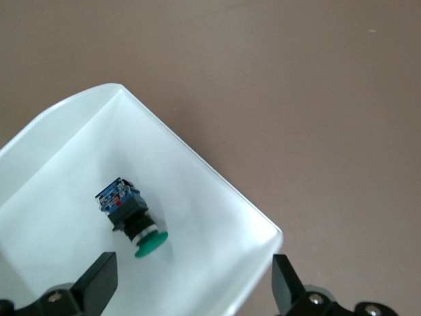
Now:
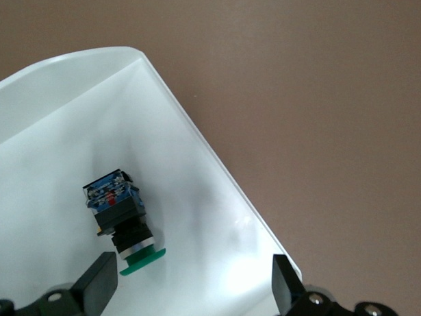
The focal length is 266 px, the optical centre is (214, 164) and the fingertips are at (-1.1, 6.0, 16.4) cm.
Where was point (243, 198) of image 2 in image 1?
[231, 188]
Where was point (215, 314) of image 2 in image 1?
[220, 277]
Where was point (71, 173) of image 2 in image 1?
[84, 188]
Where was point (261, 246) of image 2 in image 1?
[253, 222]
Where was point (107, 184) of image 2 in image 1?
[112, 190]
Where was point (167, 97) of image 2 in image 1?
[148, 116]
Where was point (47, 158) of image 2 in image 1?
[64, 181]
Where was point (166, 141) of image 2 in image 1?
[154, 150]
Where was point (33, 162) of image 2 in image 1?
[54, 186]
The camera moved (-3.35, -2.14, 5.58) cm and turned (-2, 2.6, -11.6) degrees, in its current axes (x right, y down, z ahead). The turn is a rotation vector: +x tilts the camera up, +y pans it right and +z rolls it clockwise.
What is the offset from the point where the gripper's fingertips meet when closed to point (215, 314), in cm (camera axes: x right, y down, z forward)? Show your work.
In image 1: (220, 277)
Lens distortion: small
Without the rotation = (220, 277) rotated by (2, -2.6, 11.6) degrees = (186, 264)
Disparity in y = 264 − 314 = -50 px
Pixels from centre = 264 − 164 = 100 px
Depth = (focal length × move down − pixels from centre × move ahead) / disparity = (266 × (-2.14) − 100 × 5.58) / (-50) = (-569.24 − 558) / (-50) = -1127.24 / (-50) = 22.5 cm
Right of the camera ≈ 0.1 cm
Down from the camera ≈ 12.8 cm
Offset = (right, down, depth) − fingertips = (0.1, 12.8, 22.5) − (-1.1, 6.0, 16.4) = (1.2, 6.8, 6.1) cm
Would closing now pinch that exact spot? no
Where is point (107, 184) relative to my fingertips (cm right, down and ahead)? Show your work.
In image 1: (112, 190)
Lens distortion: small
Without the rotation = (112, 190) rotated by (2, -2.6, 11.6) degrees = (96, 159)
Disparity in y = 159 − 184 = -25 px
Pixels from centre = 159 − 164 = -5 px
Depth = (focal length × move down − pixels from centre × move ahead) / disparity = (266 × (-2.14) − (-5) × 5.58) / (-25) = (-569.24 − (-27.9)) / (-25) = -541.34 / (-25) = 21.7 cm
Right of the camera = (x − centre x) × depth / focal length = (107 − 214) × 21.7 / 266 = -8.7 cm
Down from the camera = (y − centre y) × depth / focal length = (184 − 164) × 21.7 / 266 = 1.6 cm
Offset = (right, down, depth) − fingertips = (-8.7, 1.6, 21.7) − (-1.1, 6.0, 16.4) = (-7.6, -4.4, 5.3) cm
Would closing now pinch that exact spot? no
